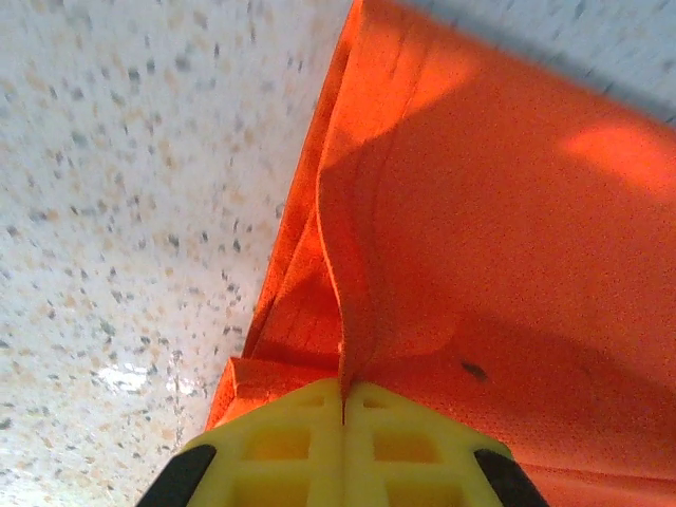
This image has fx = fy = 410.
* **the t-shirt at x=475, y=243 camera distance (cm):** 12.8
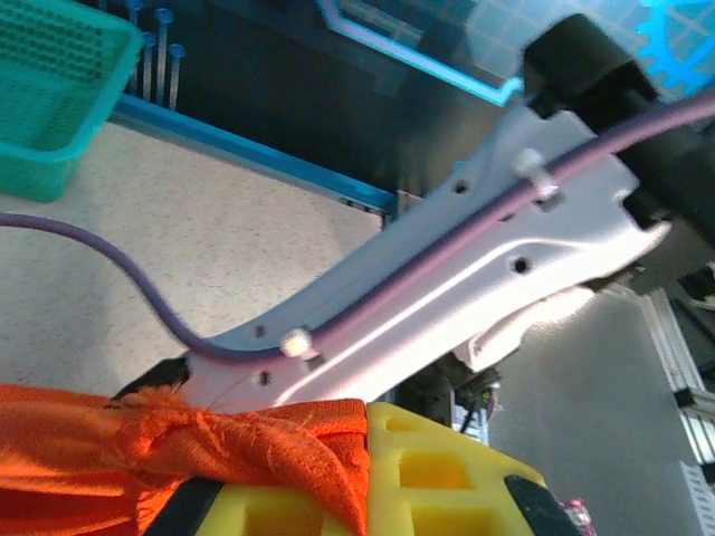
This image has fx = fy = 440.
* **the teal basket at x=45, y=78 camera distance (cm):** 55.7
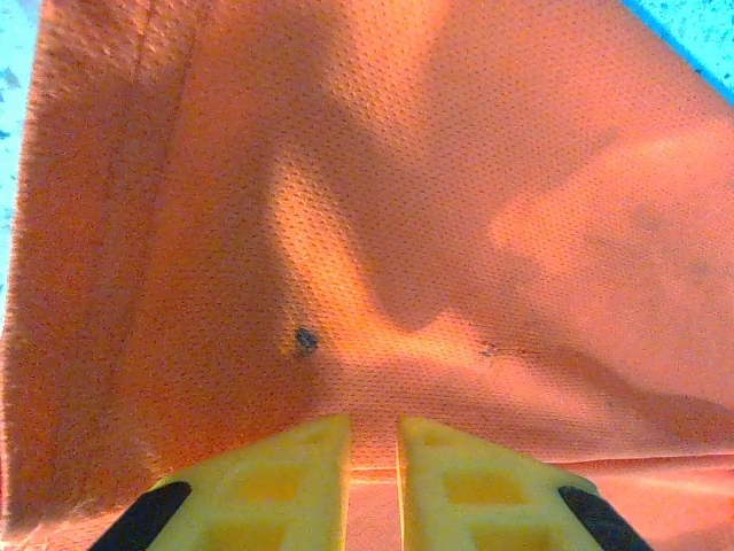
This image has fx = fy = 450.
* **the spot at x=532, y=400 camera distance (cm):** 13.4
